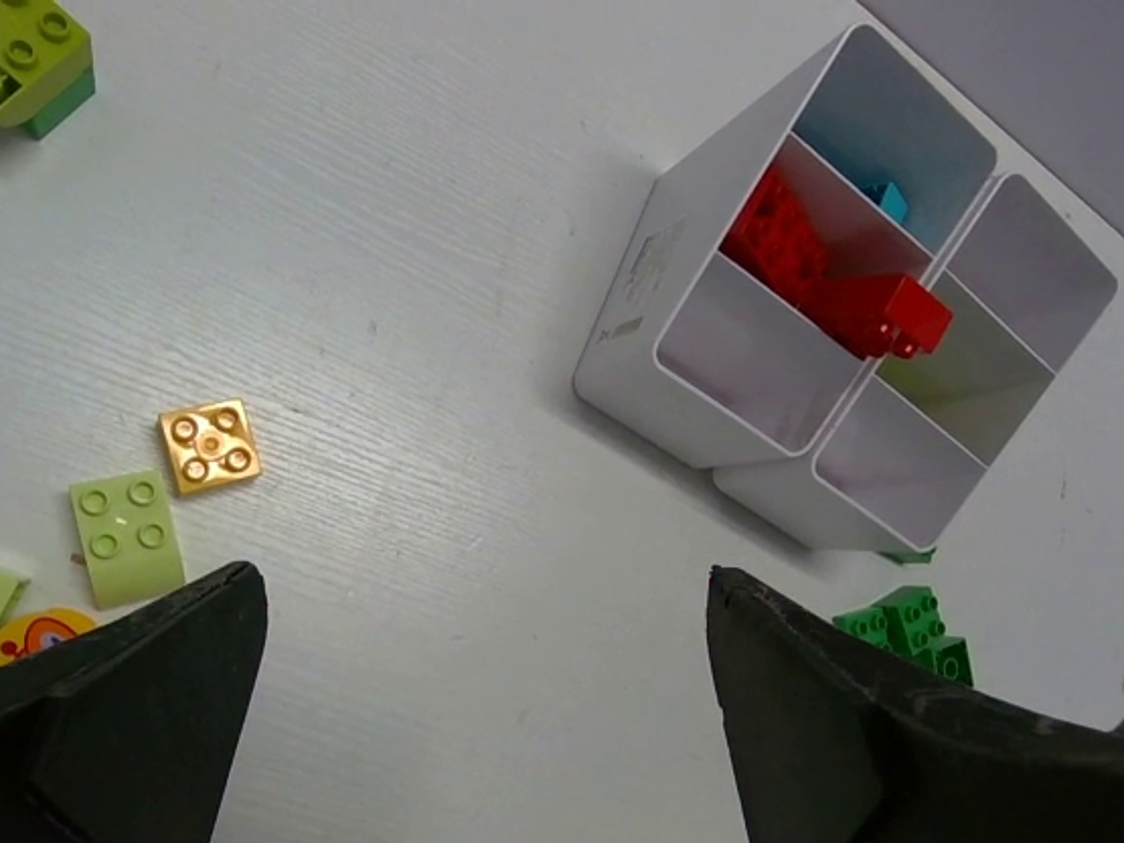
the red lego @ (772,242) how wide
A rough figure will do.

4cm.

Which of the two, the red lego @ (772,242) or the lime brick @ (124,511), is further from the camera?

The red lego.

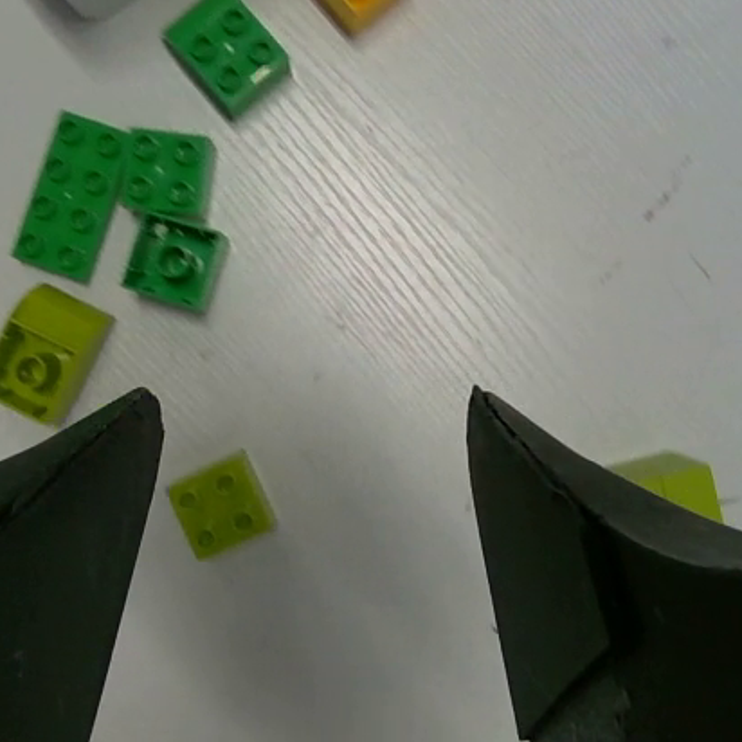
the lime brick @ (220,505) how wide
A rough figure will do.

3cm.

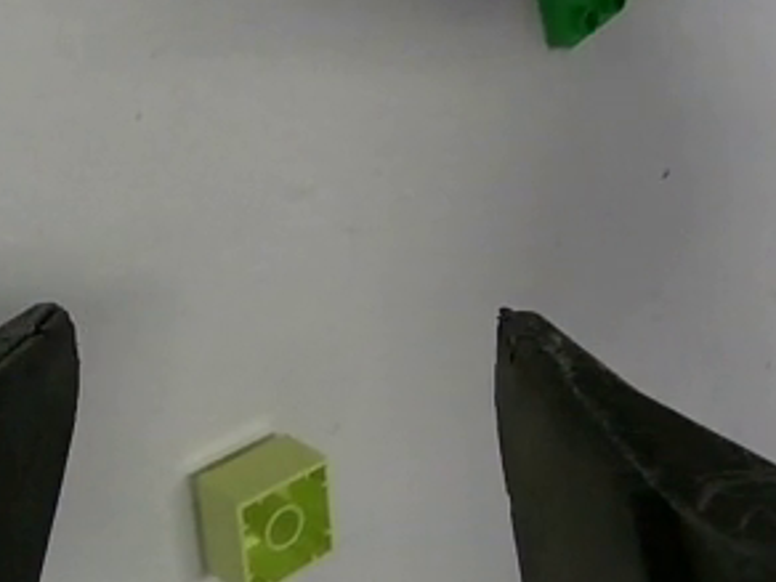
the green brick @ (267,530) how wide
A rough figure will do.

4cm.

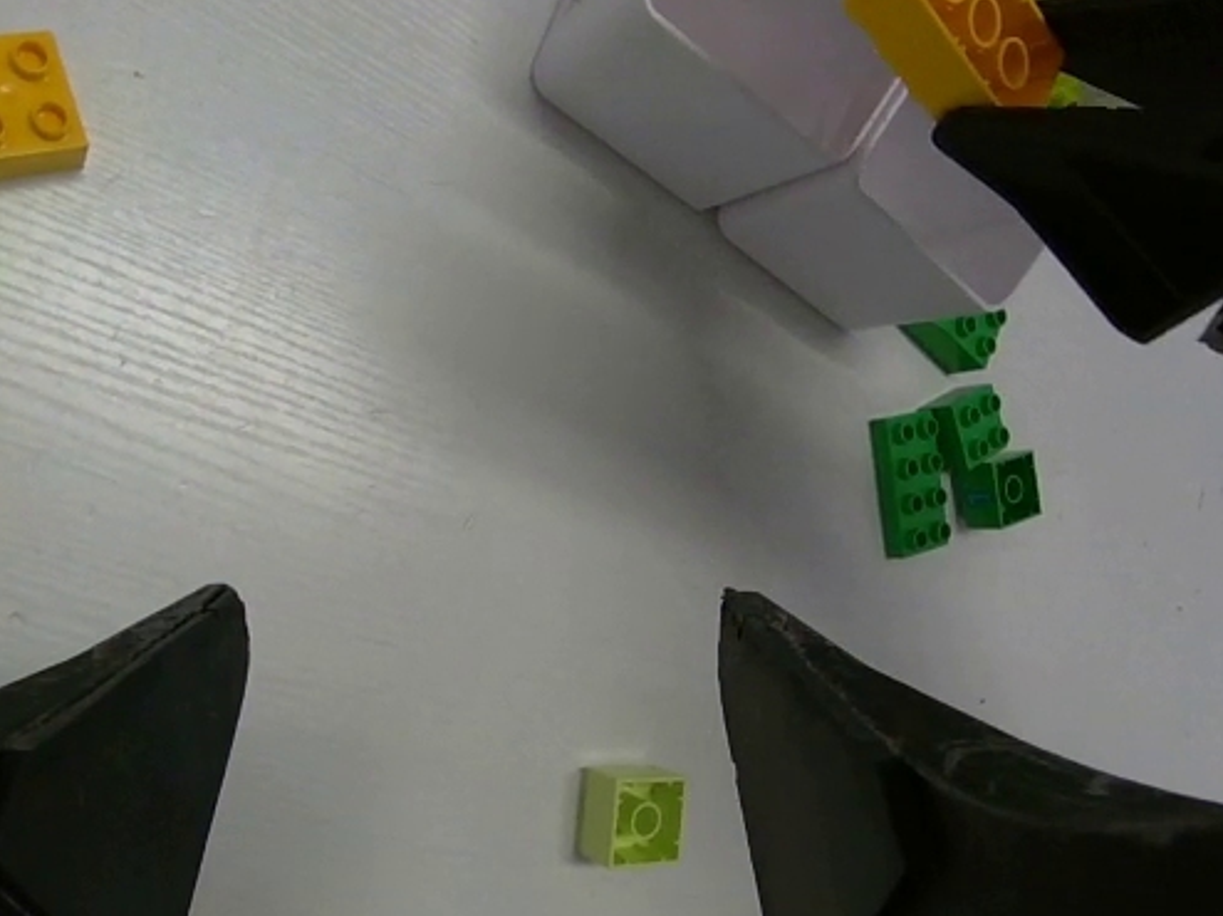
the dark green lego @ (996,493) how wide
A rough figure will do.

4cm.

